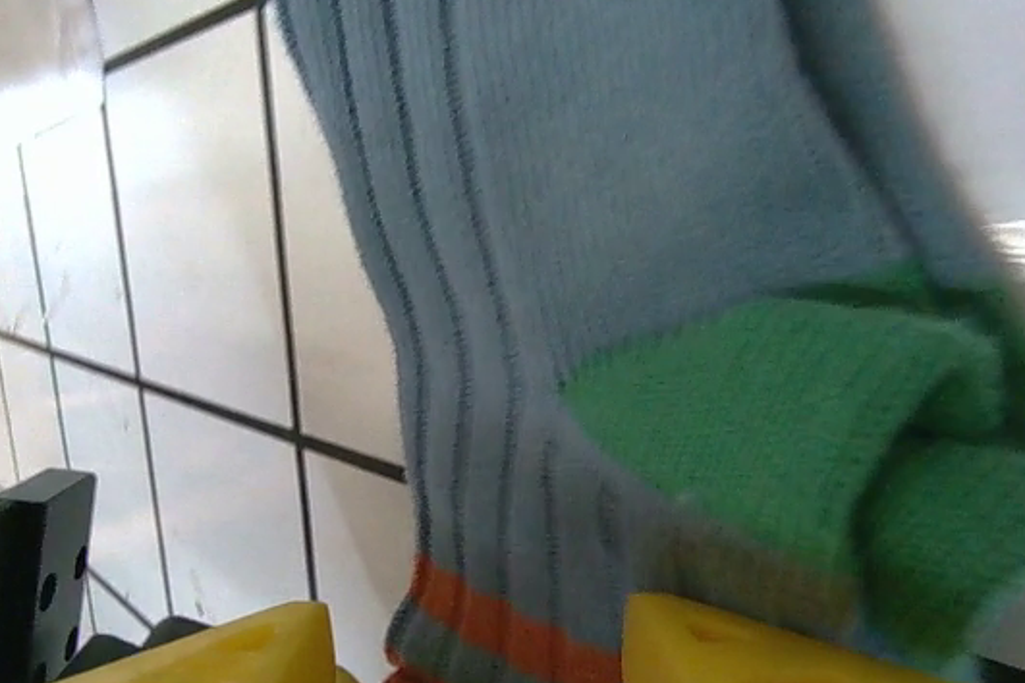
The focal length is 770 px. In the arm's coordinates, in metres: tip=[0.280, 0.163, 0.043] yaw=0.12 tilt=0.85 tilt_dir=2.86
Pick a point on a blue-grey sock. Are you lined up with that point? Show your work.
Blue-grey sock: pixel (614, 176)
Where the gripper would land if it went straight down: (598, 575)
Gap right in the image ≈ 0.000 m
Gap up in the image ≈ 0.055 m
Image right, in the arm's axes = (cos(yaw), sin(yaw)) = (cos(0.12), sin(0.12)) = (0.993, 0.120)
Image up, in the arm's axes = (-sin(yaw), cos(yaw)) = (-0.120, 0.993)
Move = gap right × image right + gap up × image up = 0.000 × (0.993, 0.120) + 0.055 × (-0.120, 0.993) = (-0.007, 0.055) m
Target = tip + move = (0.280, 0.163) + (-0.007, 0.055) = (0.273, 0.218) m
Distance to move = √((-0.007)² + 0.055²) = 0.055 m
Lined up (within 0.02 m)? 0.055 ≥ 0.02, so no
